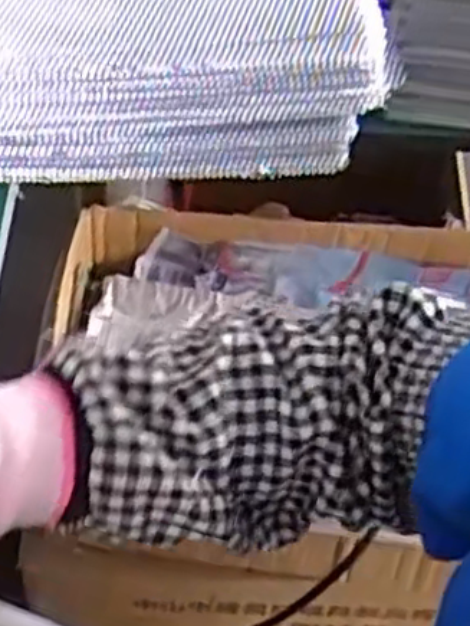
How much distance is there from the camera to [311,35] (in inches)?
26.85

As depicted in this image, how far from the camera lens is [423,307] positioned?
1.391ft

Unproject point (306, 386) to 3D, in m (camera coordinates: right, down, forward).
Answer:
(0.030, 0.032, 0.410)

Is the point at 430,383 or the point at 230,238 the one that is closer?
the point at 430,383

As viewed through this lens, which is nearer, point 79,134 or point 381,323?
point 381,323

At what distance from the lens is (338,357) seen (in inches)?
16.52

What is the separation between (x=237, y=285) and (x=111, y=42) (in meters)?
0.303

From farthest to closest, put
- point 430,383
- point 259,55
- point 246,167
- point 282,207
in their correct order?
point 282,207
point 246,167
point 259,55
point 430,383

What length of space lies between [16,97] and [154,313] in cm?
26.1

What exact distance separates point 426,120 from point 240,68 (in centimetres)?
19.2

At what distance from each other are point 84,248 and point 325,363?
0.534m

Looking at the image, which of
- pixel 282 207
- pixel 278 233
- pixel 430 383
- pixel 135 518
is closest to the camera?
pixel 135 518

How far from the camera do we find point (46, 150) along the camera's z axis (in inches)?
27.92

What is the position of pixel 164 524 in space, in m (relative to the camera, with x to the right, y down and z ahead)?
(-0.028, 0.084, 0.370)

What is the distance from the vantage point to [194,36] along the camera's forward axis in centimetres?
66.9

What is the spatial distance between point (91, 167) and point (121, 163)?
24 millimetres

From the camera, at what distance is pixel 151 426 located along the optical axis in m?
0.371

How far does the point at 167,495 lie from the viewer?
36.3 cm

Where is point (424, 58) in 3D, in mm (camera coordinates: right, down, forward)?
(141, -191, 751)

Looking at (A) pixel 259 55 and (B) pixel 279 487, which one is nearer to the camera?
(B) pixel 279 487

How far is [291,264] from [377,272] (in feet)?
0.265

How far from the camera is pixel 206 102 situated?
0.693m

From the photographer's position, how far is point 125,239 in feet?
3.032
